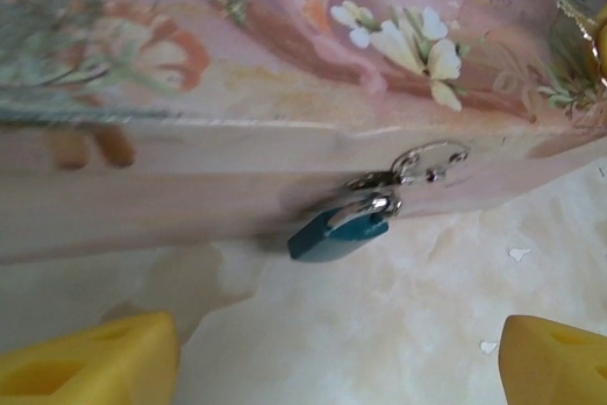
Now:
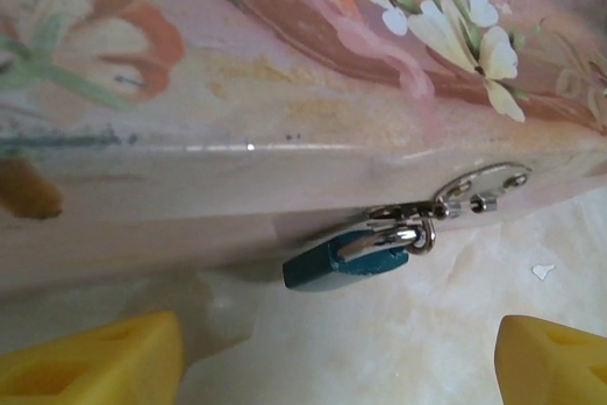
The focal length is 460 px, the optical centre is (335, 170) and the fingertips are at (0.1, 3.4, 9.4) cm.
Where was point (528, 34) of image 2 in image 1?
[473, 44]
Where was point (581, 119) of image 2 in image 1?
[514, 110]
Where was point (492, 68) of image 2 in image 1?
[437, 70]
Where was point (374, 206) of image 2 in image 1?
[348, 176]
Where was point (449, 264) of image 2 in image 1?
[430, 244]
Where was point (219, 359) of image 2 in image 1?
[228, 311]
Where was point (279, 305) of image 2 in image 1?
[281, 270]
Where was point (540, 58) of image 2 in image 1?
[481, 63]
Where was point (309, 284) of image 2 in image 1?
[307, 254]
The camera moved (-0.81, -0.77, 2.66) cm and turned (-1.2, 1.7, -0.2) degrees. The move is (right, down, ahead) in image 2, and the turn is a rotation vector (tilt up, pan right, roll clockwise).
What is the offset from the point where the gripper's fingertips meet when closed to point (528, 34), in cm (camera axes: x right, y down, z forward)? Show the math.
Same point in image 1: (473, 44)
Lens distortion: small
With the camera's turn undone = (473, 44) rotated by (1.2, -1.7, 0.2) degrees = (459, 35)
Shift in x = 459 − 528 = -69 px
Pixels from centre = 459 − 335 = 124 px
Depth = (focal length × move right − pixels from centre × move ahead) ÷ shift = (460 × (-0.81) − 124 × 2.66) ÷ (-69) = (-372.6 − 329.84) ÷ (-69) = -702.44 ÷ (-69) = 10.2 cm
Right of the camera = (x − centre x) × depth ÷ focal length = (528 − 335) × 10.2 ÷ 460 = 4.3 cm
Down from the camera = (y − centre y) × depth ÷ focal length = (34 − 170) × 10.2 ÷ 460 = -3.0 cm
From the fingertips = (right, down, depth) − fingertips = (4.3, -3.0, 10.2) − (0.1, 3.4, 9.4) = (4.2, -6.4, 0.8) cm
Between the fingers? no
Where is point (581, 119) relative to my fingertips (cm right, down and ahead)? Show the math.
Same point in image 1: (514, 110)
Lens distortion: small
With the camera's turn undone = (514, 110) rotated by (1.2, -1.7, 0.2) degrees = (499, 101)
Shift in x = 499 − 581 = -82 px
Pixels from centre = 499 − 335 = 164 px
Depth = (focal length × move right − pixels from centre × move ahead) ÷ shift = (460 × (-0.81) − 164 × 2.66) ÷ (-82) = (-372.6 − 436.24) ÷ (-82) = -808.84 ÷ (-82) = 9.9 cm
Right of the camera = (x − centre x) × depth ÷ focal length = (581 − 335) × 9.9 ÷ 460 = 5.3 cm
Down from the camera = (y − centre y) × depth ÷ focal length = (119 − 170) × 9.9 ÷ 460 = -1.1 cm
From the fingertips = (right, down, depth) − fingertips = (5.3, -1.1, 9.9) − (0.1, 3.4, 9.4) = (5.2, -4.5, 0.5) cm
Between the fingers? no
